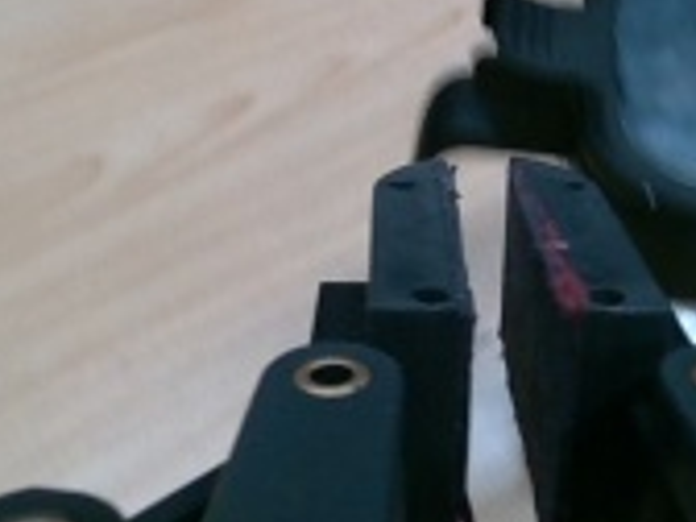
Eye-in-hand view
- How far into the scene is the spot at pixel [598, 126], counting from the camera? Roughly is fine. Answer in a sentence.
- The camera is separated from the spot at pixel [598, 126] by 124 millimeters.
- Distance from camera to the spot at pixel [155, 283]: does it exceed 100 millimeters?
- yep
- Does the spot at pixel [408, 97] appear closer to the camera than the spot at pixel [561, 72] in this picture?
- nope
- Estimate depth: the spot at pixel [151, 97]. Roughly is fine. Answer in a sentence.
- In camera coordinates, the spot at pixel [151, 97] has a depth of 277 millimeters.
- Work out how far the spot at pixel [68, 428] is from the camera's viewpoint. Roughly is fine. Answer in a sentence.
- The z-distance from the camera to the spot at pixel [68, 428] is 198 millimeters.
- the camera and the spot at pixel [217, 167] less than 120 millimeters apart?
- nope
